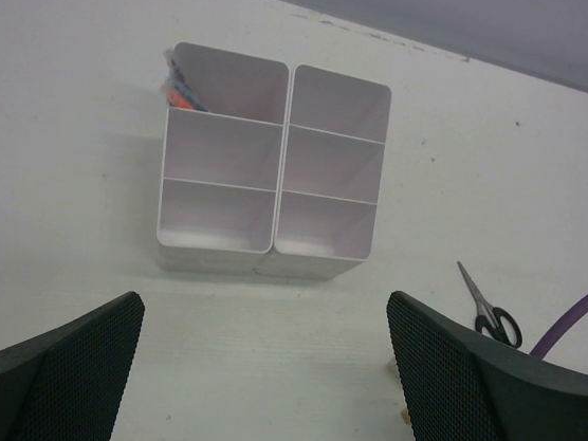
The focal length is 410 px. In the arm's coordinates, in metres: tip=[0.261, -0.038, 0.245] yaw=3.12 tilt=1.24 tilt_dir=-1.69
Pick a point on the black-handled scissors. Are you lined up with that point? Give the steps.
Black-handled scissors: at (489, 320)
Where the gripper would land if lowered vertically: (194, 378)
Offset right in the image ≈ 0.331 m
Offset up in the image ≈ 0.070 m
Image right, in the arm's axes = (cos(yaw), sin(yaw)) = (cos(3.12), sin(3.12)) = (-1.000, 0.022)
Image up, in the arm's axes = (-sin(yaw), cos(yaw)) = (-0.022, -1.000)
Move = offset right × image right + offset up × image up = 0.331 × (-1.000, 0.022) + 0.070 × (-0.022, -1.000) = (-0.333, -0.063) m
Target = tip + move = (0.261, -0.038) + (-0.333, -0.063) = (-0.072, -0.101) m
Distance to move = √((-0.333)² + (-0.063)²) = 0.339 m
Lined up (within 0.02 m)? 0.339 ≥ 0.02, so no
